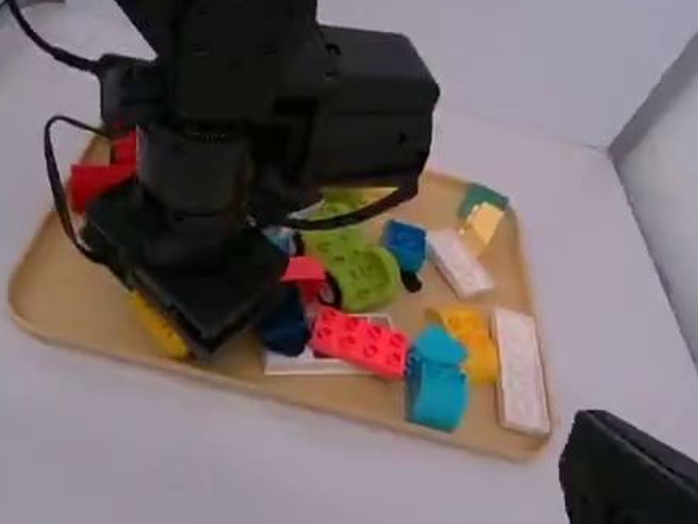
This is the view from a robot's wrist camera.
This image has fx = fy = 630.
Projected onto the approach axis, the distance from the fingertips to the wooden tray @ column 66, row 300 comes to 28.2 centimetres.
For the fingertips to be even with the yellow block @ column 465, row 322, the arm must advance 30.9 centimetres.
The lateral correction needed for the wooden tray @ column 66, row 300 is to the left.
